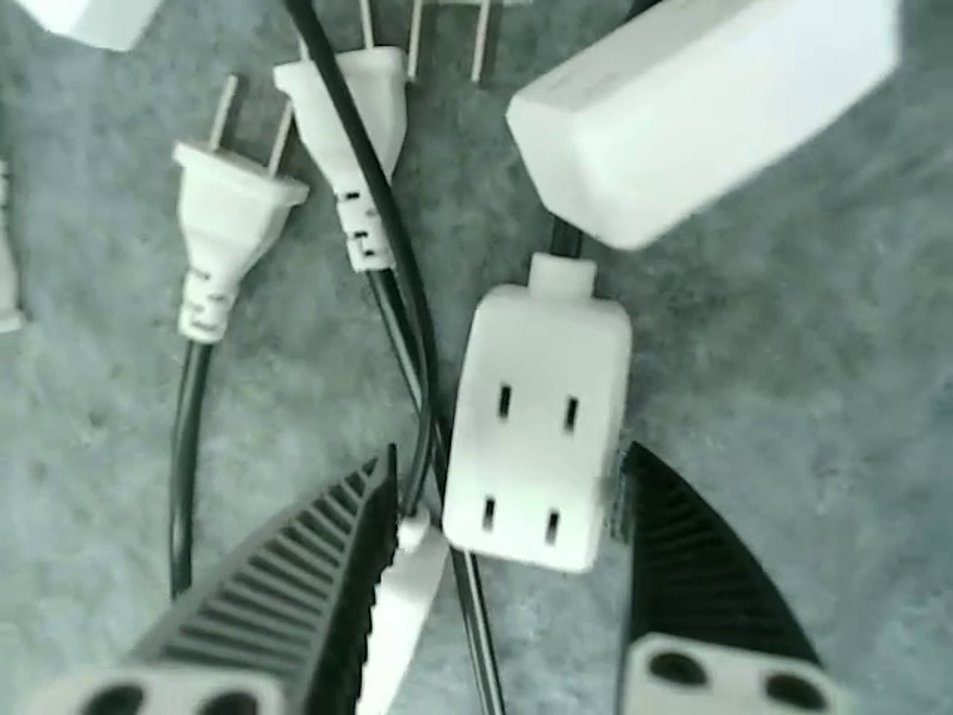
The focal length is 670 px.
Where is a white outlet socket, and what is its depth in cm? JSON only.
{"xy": [536, 432], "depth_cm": 11.9}
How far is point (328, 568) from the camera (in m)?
0.094
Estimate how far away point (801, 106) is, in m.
0.090
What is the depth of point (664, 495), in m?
0.108
